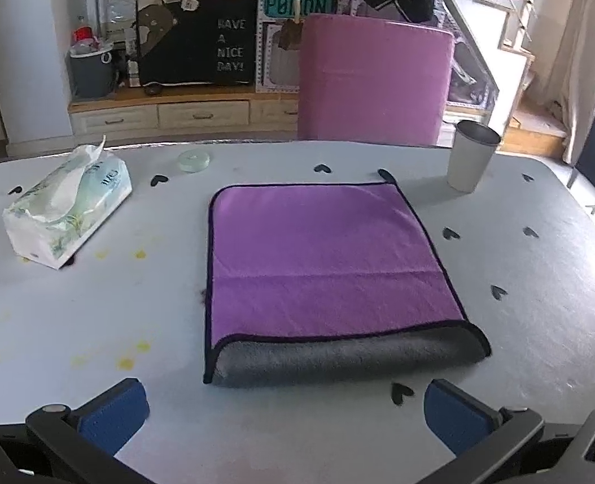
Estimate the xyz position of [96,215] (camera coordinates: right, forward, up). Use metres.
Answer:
(-0.259, 0.501, 0.038)

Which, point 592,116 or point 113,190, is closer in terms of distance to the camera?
point 113,190

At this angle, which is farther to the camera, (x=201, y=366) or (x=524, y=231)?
(x=524, y=231)

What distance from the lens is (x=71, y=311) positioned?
0.419 metres

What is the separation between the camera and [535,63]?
8.428 ft

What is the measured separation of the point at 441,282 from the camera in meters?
0.499

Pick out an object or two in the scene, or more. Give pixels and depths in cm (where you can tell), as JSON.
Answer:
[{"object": "metal cup", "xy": [472, 155], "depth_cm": 61.7}, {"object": "purple chair", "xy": [371, 76], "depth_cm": 185.6}, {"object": "purple towel", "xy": [320, 262], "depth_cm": 50.4}, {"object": "pale table", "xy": [4, 324], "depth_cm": 39.0}, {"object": "small clear dish", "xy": [195, 160]}, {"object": "tissue pack", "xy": [69, 208], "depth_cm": 45.7}]

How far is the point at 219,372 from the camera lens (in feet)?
1.191

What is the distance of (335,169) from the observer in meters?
0.673

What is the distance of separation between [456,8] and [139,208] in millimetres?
2048

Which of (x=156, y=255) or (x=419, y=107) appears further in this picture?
(x=419, y=107)

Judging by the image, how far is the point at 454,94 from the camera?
2261mm

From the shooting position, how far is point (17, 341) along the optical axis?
0.378 meters

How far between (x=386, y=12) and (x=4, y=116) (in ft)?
6.899

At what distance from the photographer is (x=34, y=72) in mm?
1760

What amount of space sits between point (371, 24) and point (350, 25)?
9.8 centimetres

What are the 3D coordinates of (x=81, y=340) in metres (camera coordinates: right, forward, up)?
(-0.228, 0.392, -0.100)

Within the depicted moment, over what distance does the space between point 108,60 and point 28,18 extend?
516 millimetres
